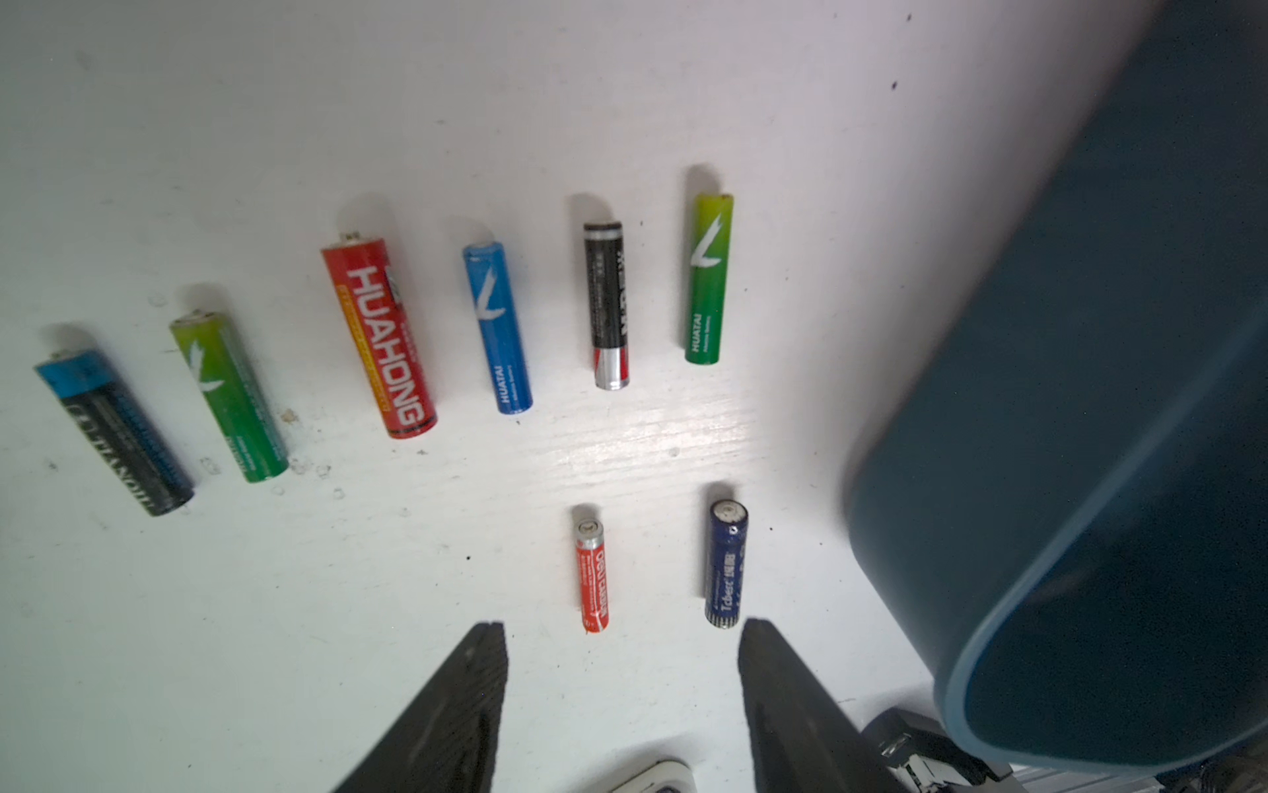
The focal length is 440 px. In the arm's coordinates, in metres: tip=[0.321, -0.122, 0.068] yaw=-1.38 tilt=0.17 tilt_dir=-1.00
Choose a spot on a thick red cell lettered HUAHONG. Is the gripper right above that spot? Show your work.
Thick red cell lettered HUAHONG: pixel (378, 336)
Going straight down, the gripper lands at: (601, 478)
Gap right in the image ≈ -0.055 m
Gap up in the image ≈ 0.053 m
Image right, in the arm's axes = (cos(yaw), sin(yaw)) = (cos(-1.38), sin(-1.38)) = (0.190, -0.982)
Image up, in the arm's axes = (-sin(yaw), cos(yaw)) = (0.982, 0.190)
Move = gap right × image right + gap up × image up = -0.055 × (0.190, -0.982) + 0.053 × (0.982, 0.190) = (0.042, 0.064) m
New position = tip + move = (0.321, -0.122) + (0.042, 0.064) = (0.363, -0.058) m
Distance to move = √(0.042² + 0.064²) = 0.077 m
Lined up (within 0.02 m)? 0.077 ≥ 0.02, so no
